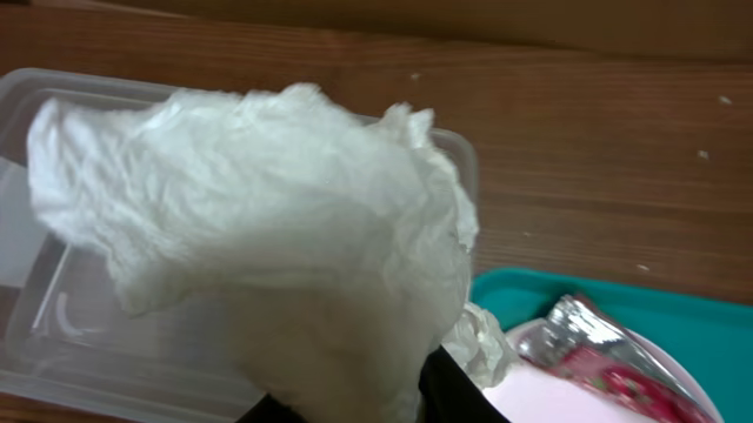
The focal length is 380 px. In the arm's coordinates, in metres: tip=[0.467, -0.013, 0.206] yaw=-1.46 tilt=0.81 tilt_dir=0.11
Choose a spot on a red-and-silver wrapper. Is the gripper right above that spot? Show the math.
Red-and-silver wrapper: at (581, 347)
Going straight down, the gripper lands at: (374, 347)
Gap right in the image ≈ 0.153 m
Gap up in the image ≈ 0.005 m
Image right, in the arm's axes = (cos(yaw), sin(yaw)) = (cos(-1.46), sin(-1.46)) = (0.111, -0.994)
Image up, in the arm's axes = (-sin(yaw), cos(yaw)) = (0.994, 0.111)
Move = gap right × image right + gap up × image up = 0.153 × (0.111, -0.994) + 0.005 × (0.994, 0.111) = (0.022, -0.152) m
Target = tip + move = (0.467, -0.013) + (0.022, -0.152) = (0.489, -0.165) m
Length of the move = √(0.022² + (-0.152)²) = 0.154 m
Lined up (within 0.02 m)? 0.154 ≥ 0.02, so no
